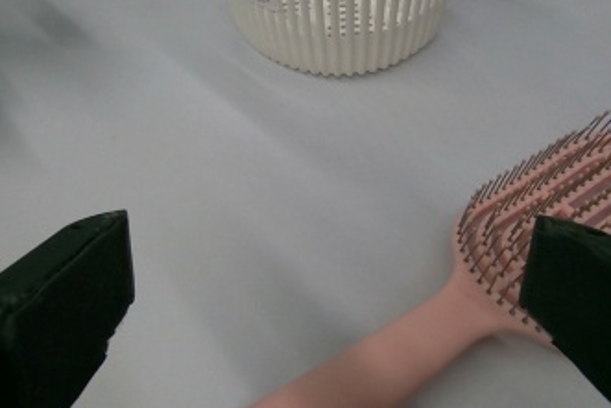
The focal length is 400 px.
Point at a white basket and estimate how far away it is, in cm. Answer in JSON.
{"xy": [336, 19], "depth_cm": 21.0}
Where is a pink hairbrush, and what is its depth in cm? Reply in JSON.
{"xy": [486, 244], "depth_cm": 16.4}
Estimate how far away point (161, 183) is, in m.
0.219
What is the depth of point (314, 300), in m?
0.172
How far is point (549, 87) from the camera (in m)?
0.219
